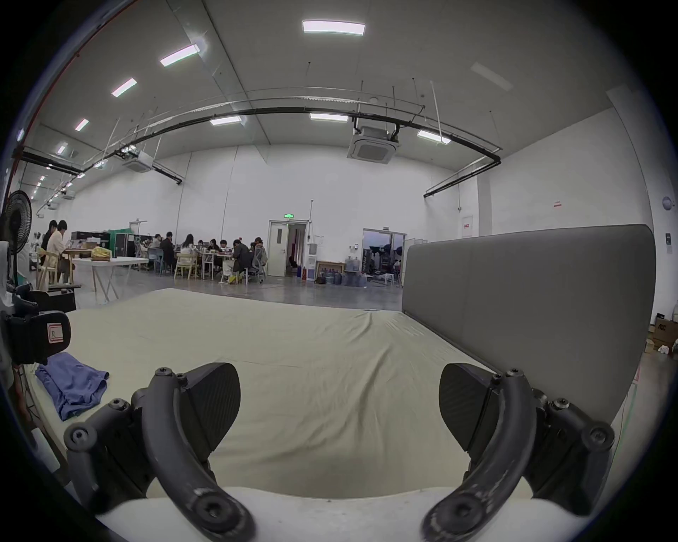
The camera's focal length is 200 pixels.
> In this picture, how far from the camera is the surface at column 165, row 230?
6.36 m.
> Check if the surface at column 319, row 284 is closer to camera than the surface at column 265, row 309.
Nope.
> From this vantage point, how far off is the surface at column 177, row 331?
0.65 m.
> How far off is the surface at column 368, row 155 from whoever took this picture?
4.03 m.
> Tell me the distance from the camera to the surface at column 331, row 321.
1.11 m.
